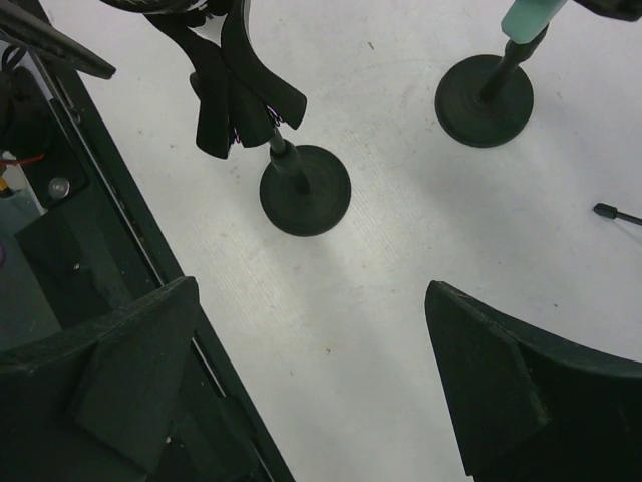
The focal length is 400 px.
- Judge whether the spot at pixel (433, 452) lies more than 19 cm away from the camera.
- yes
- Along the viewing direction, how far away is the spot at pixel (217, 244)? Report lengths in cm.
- about 48.5 cm
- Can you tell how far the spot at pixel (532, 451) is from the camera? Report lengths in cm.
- about 7.7 cm
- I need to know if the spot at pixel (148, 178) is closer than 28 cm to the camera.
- no
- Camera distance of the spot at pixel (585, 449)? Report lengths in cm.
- about 6.4 cm
